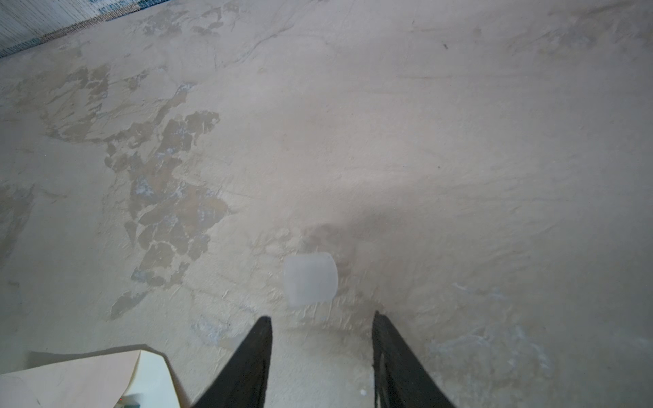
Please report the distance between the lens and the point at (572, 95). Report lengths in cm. Approximately 14 cm.
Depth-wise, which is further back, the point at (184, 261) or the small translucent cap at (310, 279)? My answer is the point at (184, 261).
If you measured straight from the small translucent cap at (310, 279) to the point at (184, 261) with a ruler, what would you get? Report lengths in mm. The distance is about 99 mm.
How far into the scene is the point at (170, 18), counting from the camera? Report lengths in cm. 28 cm.
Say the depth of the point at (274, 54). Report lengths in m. 0.22 m, roughly.
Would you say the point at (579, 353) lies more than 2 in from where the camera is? Yes
